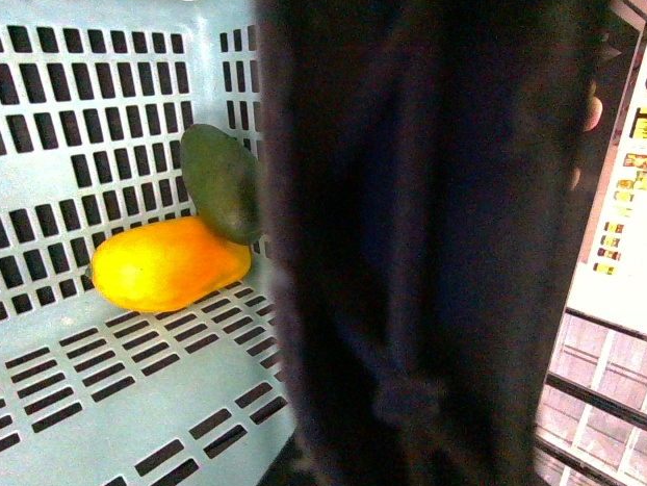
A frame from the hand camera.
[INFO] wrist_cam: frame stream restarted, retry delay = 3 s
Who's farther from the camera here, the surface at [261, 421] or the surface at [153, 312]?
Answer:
surface at [153, 312]
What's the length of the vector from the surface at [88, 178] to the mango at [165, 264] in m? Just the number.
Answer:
0.076
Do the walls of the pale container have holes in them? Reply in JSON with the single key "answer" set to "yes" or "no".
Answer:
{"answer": "yes"}
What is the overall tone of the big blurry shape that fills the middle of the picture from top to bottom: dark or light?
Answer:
Dark
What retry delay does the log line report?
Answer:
3 s
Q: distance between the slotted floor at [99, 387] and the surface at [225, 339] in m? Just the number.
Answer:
0.081
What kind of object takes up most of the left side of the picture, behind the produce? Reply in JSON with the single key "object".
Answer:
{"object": "plastic basket"}
